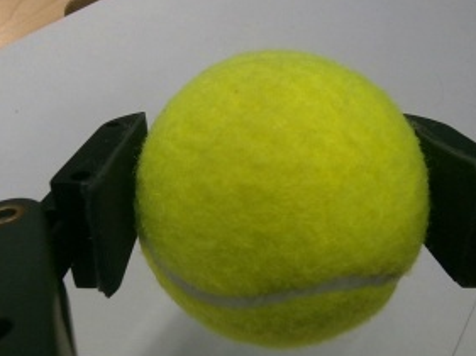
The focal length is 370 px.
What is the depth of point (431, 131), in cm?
9.9
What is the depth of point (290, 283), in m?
0.073
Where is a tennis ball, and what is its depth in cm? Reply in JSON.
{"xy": [280, 202], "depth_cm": 7.0}
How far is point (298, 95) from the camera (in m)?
0.074
